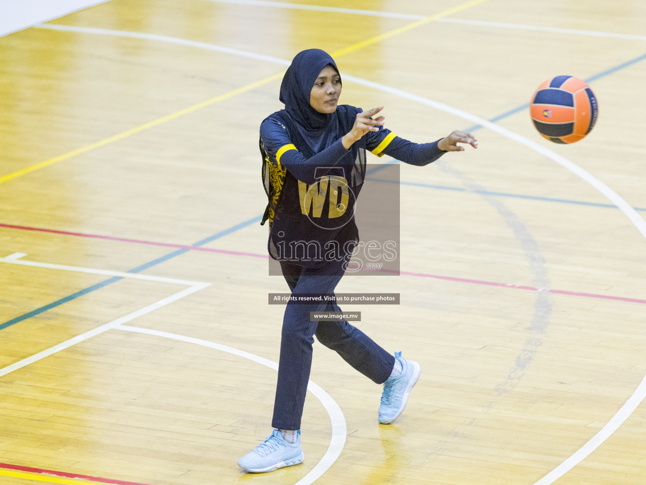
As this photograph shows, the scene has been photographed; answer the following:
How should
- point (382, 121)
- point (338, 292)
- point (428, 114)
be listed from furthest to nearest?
point (428, 114) > point (338, 292) > point (382, 121)

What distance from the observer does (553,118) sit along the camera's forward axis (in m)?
13.4

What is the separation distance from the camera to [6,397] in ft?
41.8

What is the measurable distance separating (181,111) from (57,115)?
1.35m

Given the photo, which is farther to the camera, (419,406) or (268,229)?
(268,229)

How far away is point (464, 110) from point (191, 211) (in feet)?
18.8

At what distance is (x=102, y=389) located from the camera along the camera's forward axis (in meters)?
12.9

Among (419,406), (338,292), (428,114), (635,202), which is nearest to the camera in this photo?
(419,406)

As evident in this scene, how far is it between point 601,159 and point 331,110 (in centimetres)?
1036

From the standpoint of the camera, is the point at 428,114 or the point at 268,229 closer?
the point at 268,229

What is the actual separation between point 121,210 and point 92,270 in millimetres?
2409

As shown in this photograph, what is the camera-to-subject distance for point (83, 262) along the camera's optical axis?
1670 cm

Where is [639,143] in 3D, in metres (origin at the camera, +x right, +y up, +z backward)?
(3.13, 0.98, -21.52)

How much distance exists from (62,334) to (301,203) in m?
3.91

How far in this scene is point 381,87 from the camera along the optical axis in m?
25.3

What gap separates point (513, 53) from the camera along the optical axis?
91.0ft

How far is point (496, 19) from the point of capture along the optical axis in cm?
3119

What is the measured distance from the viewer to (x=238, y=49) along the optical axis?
28.5m

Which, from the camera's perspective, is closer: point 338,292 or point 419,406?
point 419,406

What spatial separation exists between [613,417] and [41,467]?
3.26 metres

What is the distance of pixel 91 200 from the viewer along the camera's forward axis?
19.2m

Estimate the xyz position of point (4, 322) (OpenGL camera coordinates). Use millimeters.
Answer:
(-2155, -539, -14730)

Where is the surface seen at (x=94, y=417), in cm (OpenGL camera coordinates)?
(-129, -99, -1229)
